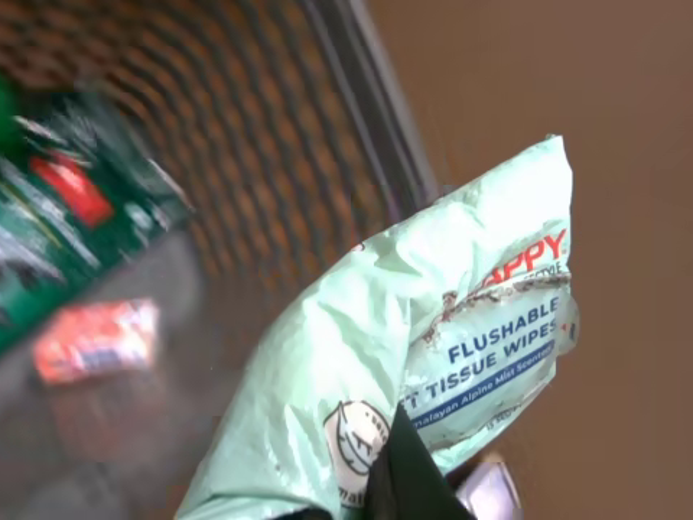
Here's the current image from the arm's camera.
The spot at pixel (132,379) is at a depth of 413 millimeters.
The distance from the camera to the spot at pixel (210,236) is 473 millimeters.
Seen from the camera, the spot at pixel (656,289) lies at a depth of 533 millimeters.
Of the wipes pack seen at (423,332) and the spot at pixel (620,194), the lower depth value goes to the wipes pack seen at (423,332).
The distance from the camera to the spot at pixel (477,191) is 101 millimeters.
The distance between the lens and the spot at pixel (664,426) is 577 millimeters.
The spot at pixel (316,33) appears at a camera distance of 341 millimeters.
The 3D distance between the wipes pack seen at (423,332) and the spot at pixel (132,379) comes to 391 millimeters.
